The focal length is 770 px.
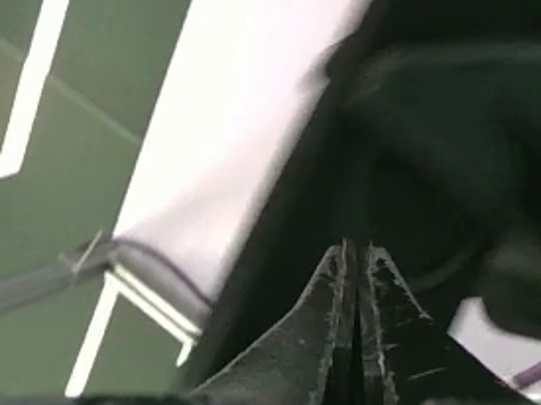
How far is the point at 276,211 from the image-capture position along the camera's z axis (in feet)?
0.582

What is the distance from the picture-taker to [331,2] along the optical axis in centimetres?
79.2

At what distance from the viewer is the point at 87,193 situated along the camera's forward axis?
1552 millimetres

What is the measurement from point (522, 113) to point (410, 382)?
0.126 metres

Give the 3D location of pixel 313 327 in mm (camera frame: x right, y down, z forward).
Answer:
(6, 16, 102)

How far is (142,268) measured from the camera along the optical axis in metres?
1.033

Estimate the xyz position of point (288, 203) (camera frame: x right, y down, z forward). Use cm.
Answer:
(0.4, 0.0, 17.7)

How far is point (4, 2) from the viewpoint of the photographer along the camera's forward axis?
158.7 cm

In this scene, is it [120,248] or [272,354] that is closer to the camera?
[272,354]

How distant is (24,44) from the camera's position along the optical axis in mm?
1580

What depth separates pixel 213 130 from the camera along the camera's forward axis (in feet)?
3.027

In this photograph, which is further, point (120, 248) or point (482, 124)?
point (120, 248)

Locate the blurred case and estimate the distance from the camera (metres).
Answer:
(406,34), 0.176 metres

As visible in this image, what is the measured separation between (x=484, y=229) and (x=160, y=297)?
839mm

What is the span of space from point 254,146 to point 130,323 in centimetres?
46.2

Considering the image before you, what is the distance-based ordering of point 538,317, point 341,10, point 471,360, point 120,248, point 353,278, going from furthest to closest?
point 120,248 > point 341,10 > point 538,317 > point 353,278 > point 471,360

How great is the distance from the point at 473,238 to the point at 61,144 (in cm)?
143.8

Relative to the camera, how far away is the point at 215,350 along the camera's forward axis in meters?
0.184
